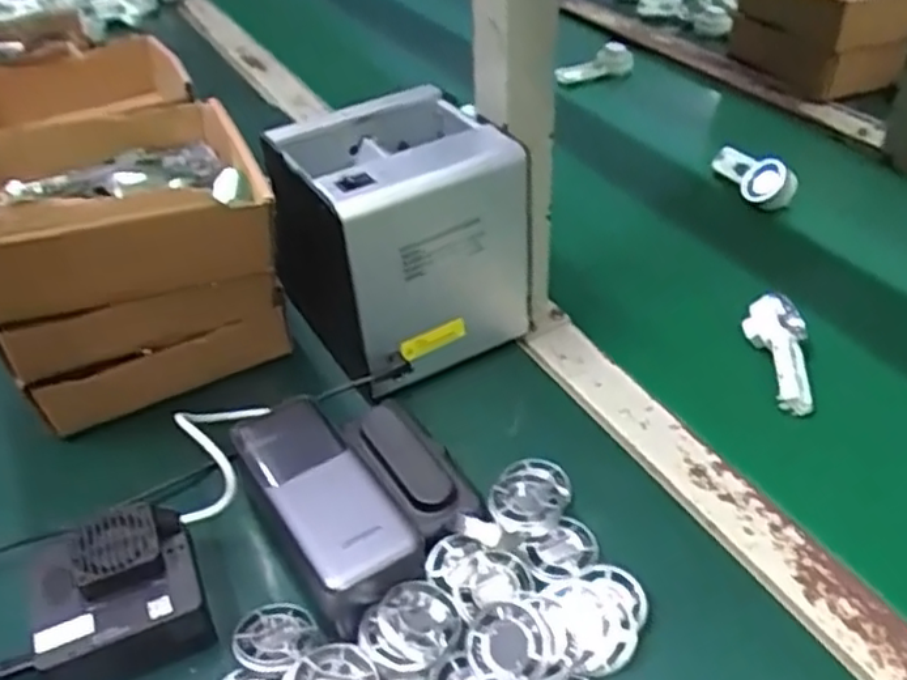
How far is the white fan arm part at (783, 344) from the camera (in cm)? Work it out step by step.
Edges: (758, 297), (813, 410)
Physical span ≈ 8.5 cm
Span in the image = √((813 − 758)² + (410 − 297)²) = 126 px
Focal length ≈ 830 px
Depth = focal length × physical span / span in the image = 830 × 8.5 / 126 = 56.0 cm
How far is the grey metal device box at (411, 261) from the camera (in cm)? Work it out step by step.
Edges: (395, 92), (395, 391)
Physical span ≈ 19.9 cm
Span in the image = 391 − 92 = 299 px
Depth = focal length × physical span / span in the image = 830 × 19.9 / 299 = 55.2 cm
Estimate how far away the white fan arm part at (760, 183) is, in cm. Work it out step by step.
Edges: (716, 154), (792, 199)
Physical span ≈ 8.0 cm
Span in the image = √((792 − 716)² + (199 − 154)²) = 88 px
Depth = focal length × physical span / span in the image = 830 × 8.0 / 88 = 75.5 cm
